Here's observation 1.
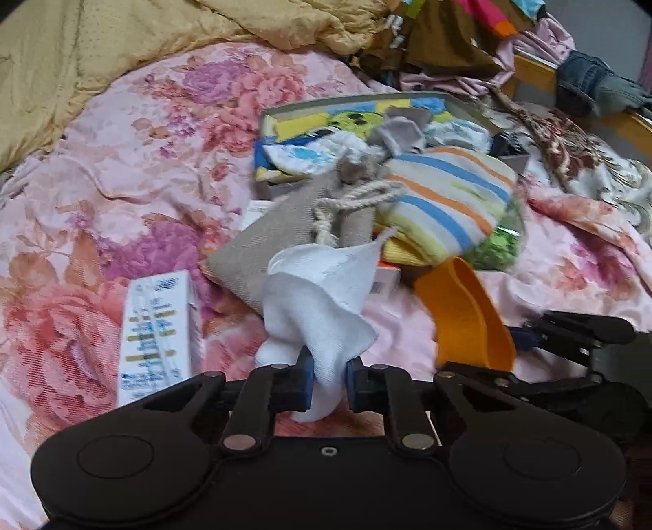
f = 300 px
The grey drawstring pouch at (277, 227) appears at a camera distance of 197mm.
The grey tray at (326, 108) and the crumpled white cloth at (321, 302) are 453mm apart.
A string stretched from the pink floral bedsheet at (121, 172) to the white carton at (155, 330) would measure 311mm.
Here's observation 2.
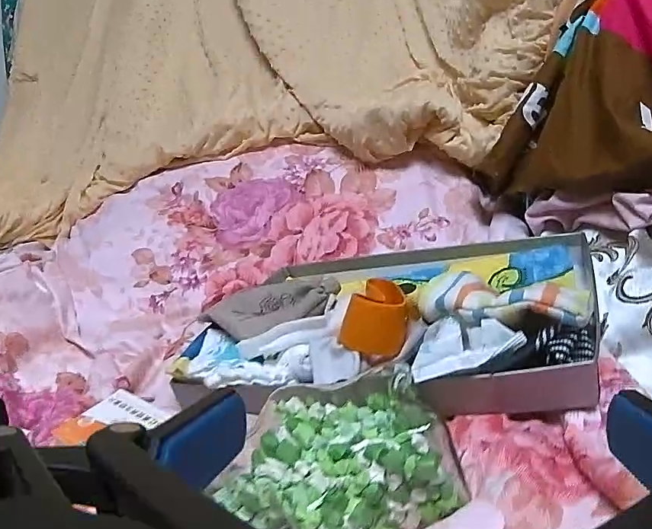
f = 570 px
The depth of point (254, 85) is 905mm.
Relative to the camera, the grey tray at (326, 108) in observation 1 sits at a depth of 466mm.
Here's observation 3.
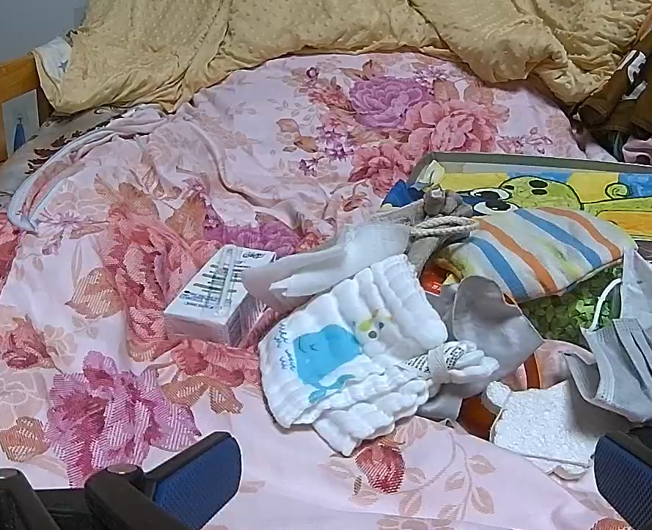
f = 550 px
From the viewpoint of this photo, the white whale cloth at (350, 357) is 324mm away.
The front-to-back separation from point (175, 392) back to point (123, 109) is 467mm.
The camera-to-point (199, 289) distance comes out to 423mm.
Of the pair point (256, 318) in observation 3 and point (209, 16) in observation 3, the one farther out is point (209, 16) in observation 3.
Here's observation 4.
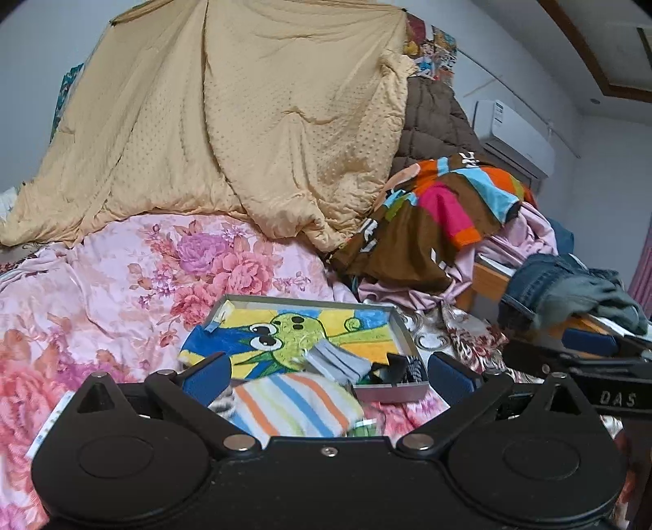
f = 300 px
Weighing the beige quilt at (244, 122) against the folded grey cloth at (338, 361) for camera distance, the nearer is the folded grey cloth.
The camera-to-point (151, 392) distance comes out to 79mm.
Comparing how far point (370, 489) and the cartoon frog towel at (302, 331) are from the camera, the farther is the cartoon frog towel at (302, 331).
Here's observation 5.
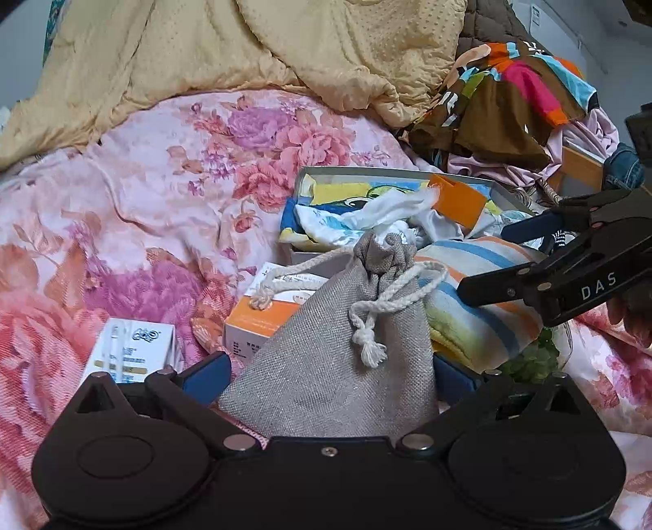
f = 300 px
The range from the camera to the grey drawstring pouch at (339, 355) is 147mm.
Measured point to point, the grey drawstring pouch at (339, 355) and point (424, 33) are 791mm apart.
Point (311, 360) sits 142mm from the camera.
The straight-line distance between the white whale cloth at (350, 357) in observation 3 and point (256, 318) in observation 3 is 138mm.
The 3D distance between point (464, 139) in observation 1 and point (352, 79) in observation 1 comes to 378mm.
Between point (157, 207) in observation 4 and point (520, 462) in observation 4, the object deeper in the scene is point (157, 207) in observation 4.
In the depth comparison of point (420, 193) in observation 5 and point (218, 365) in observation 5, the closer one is point (218, 365) in observation 5.
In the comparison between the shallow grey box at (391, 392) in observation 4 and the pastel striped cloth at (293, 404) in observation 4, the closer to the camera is the pastel striped cloth.
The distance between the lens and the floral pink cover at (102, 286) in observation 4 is 477mm.
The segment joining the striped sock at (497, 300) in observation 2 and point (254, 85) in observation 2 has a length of 675mm.
